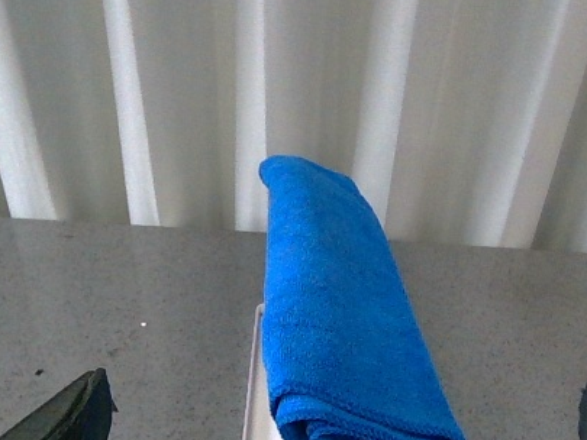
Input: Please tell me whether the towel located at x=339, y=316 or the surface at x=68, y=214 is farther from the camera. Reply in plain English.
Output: Between the towel located at x=339, y=316 and the surface at x=68, y=214, the more distant from the lens is the surface at x=68, y=214.
